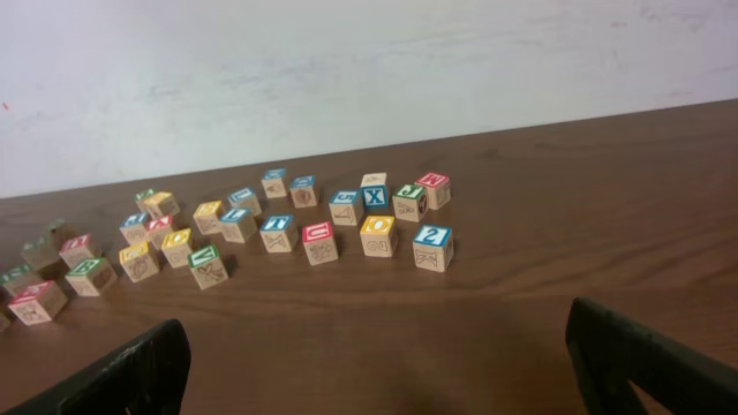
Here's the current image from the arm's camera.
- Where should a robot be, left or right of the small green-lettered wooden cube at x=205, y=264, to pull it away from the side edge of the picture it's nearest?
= right
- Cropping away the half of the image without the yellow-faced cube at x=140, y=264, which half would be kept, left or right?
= left
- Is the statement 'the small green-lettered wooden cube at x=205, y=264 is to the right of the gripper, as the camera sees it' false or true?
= false
